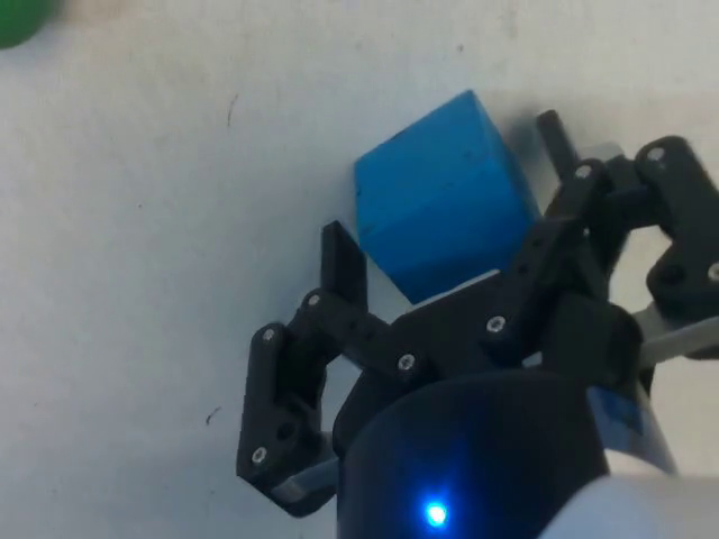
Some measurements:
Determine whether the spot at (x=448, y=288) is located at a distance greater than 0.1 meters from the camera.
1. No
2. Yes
2
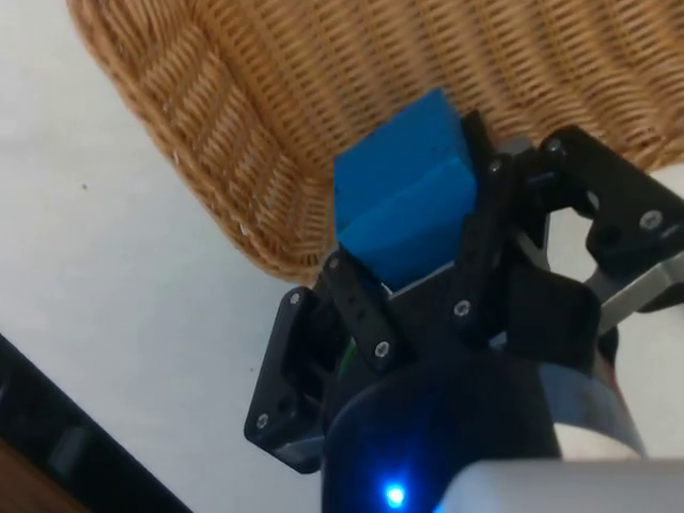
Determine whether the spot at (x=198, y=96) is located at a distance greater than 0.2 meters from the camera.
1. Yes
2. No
1
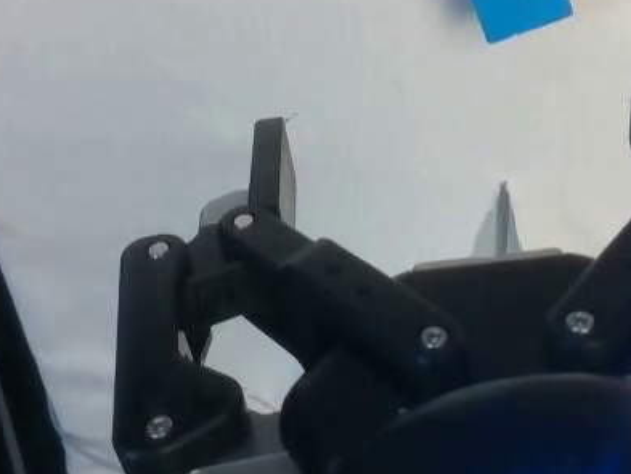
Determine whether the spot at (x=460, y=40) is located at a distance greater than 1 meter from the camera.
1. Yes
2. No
2
